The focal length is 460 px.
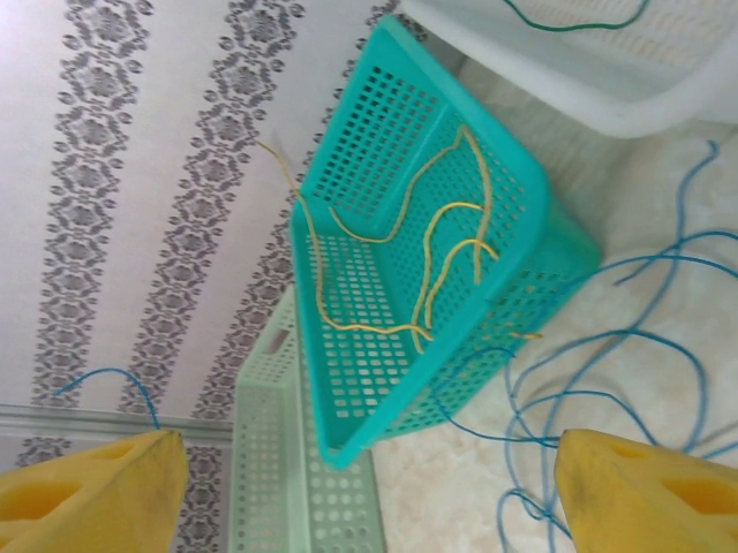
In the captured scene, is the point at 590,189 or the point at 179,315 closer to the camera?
the point at 590,189

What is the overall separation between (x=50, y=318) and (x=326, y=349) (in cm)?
50.6

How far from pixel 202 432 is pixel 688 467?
965mm

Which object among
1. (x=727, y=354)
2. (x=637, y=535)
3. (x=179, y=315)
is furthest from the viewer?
(x=179, y=315)

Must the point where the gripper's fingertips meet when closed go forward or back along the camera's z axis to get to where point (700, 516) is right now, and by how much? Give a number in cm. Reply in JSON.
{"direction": "back", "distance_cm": 3.3}

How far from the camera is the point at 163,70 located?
1.559ft

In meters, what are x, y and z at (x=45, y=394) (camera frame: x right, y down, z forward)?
(-0.563, 0.197, 0.780)

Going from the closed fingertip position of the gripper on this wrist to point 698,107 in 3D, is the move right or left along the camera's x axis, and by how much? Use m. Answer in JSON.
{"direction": "right", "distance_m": 0.114}

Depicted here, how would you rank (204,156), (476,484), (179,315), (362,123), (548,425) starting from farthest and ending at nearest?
(179,315)
(204,156)
(362,123)
(476,484)
(548,425)

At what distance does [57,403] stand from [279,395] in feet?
1.370

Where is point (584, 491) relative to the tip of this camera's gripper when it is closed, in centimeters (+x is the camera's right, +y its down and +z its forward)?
(3.9, 0.4, -1.0)

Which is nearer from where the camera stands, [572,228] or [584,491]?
[584,491]

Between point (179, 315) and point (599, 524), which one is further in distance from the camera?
point (179, 315)

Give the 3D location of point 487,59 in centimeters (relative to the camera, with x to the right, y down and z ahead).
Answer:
(6.9, -13.0, 26.3)

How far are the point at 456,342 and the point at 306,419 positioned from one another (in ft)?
0.881

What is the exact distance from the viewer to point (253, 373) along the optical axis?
0.716 meters

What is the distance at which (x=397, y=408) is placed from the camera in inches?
10.76

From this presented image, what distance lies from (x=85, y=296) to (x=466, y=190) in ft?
1.852

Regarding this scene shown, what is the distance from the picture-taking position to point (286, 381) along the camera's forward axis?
0.735 meters

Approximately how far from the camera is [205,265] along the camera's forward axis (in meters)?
0.660

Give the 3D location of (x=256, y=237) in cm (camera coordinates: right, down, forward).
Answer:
(-16.0, -6.2, 64.4)

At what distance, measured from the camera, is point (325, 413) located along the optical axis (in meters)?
0.366

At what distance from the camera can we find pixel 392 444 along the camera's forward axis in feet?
1.481

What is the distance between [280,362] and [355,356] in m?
0.307

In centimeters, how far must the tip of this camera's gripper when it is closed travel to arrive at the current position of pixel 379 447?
40.0

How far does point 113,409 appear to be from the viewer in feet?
2.770

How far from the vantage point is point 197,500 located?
2.748ft
